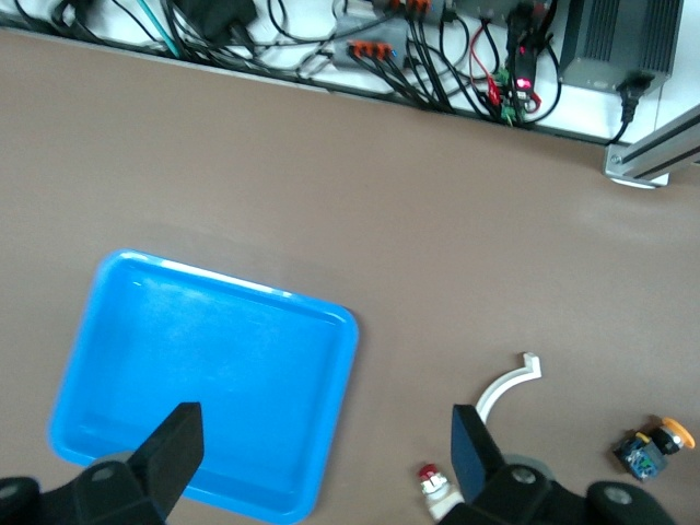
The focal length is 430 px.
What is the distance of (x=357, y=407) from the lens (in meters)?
0.523

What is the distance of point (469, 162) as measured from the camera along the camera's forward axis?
0.548 metres

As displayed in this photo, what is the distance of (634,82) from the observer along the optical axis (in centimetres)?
51.0

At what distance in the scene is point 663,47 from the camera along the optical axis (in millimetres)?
490

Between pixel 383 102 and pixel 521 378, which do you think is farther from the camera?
pixel 383 102

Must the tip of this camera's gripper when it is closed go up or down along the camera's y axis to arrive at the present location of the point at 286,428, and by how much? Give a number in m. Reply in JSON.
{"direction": "down", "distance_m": 0.137}

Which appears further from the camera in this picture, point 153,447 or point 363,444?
point 363,444

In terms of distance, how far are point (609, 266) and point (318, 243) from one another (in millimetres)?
369

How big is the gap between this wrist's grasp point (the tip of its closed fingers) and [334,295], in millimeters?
374

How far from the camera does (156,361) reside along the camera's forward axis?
534 mm

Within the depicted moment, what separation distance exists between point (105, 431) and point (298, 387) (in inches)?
9.78

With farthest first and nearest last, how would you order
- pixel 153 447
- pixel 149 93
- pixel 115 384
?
pixel 149 93, pixel 115 384, pixel 153 447

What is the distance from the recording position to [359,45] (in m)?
0.534

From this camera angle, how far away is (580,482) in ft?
1.665

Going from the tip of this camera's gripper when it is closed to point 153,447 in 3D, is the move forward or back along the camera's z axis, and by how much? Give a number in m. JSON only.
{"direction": "back", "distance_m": 0.046}

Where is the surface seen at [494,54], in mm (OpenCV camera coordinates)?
(185, -279, 550)

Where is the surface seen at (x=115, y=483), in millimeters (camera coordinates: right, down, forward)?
(-57, 52, 100)

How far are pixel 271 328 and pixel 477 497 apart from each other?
1.515ft

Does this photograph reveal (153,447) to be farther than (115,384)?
No

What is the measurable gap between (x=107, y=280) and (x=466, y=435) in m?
0.523

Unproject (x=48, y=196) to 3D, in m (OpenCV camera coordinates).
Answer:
(-0.405, -0.094, 0.558)

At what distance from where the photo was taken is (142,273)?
0.544 meters

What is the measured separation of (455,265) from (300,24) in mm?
385

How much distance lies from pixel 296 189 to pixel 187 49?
24.4cm

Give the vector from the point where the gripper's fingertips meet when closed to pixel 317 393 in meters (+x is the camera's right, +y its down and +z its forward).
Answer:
(-0.034, 0.094, 0.362)

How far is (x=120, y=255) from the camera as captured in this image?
0.520 metres

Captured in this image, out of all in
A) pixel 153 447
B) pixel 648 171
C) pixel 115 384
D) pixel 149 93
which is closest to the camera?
pixel 153 447
